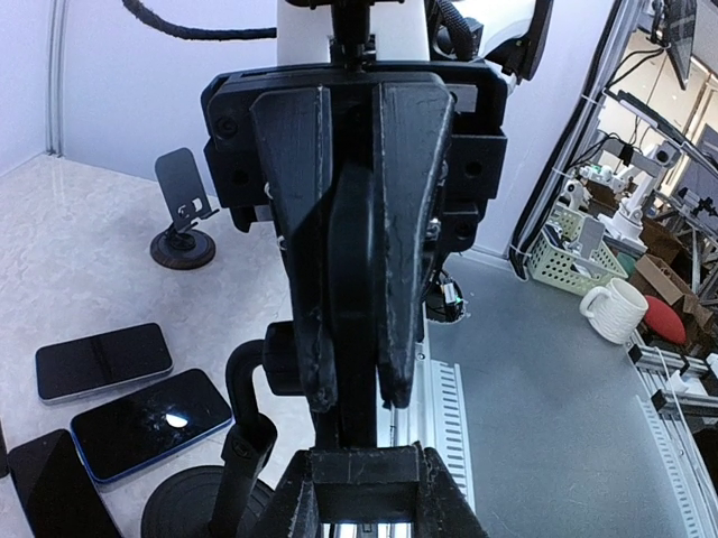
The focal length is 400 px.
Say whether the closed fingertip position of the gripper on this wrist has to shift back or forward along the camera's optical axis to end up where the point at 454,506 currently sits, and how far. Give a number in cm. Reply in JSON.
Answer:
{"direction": "back", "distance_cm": 3.0}

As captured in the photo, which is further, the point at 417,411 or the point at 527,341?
the point at 527,341

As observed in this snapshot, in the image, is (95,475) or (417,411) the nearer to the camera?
(95,475)

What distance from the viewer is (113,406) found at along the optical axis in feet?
0.975

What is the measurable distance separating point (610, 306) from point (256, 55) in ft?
2.466

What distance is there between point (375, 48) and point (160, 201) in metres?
0.586

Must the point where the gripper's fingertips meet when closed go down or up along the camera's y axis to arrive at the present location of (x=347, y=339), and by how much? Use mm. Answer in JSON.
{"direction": "up", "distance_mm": 38}

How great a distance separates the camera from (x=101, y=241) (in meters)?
0.475

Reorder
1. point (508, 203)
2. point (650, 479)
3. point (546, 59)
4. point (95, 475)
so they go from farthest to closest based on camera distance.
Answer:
1. point (508, 203)
2. point (546, 59)
3. point (650, 479)
4. point (95, 475)

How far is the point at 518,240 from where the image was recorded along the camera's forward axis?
728 millimetres

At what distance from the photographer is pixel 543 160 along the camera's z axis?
65.4cm

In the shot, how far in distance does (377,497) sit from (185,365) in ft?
1.156

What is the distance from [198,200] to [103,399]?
0.279 meters

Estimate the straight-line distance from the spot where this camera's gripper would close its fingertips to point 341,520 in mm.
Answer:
28

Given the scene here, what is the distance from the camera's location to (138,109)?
2.118 ft

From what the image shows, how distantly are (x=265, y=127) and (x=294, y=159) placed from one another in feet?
0.047

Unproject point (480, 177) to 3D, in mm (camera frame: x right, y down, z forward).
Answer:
(41, -31, 129)

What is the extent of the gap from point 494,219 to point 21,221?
824mm

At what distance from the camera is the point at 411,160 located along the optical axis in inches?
3.39

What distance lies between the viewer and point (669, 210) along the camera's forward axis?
122.90 inches

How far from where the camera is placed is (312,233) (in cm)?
8.0

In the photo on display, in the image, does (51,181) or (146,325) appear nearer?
(146,325)

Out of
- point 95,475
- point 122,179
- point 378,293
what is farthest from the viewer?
point 122,179

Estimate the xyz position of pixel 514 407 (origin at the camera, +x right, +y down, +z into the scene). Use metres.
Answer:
(0.189, 0.169, 0.442)

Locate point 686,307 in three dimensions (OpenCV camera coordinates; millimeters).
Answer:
(2291, 267, 2121)

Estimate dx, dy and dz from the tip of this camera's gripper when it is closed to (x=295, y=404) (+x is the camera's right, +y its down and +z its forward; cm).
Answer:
(-6.5, 8.2, 28.0)

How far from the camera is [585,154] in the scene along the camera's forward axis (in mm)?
605
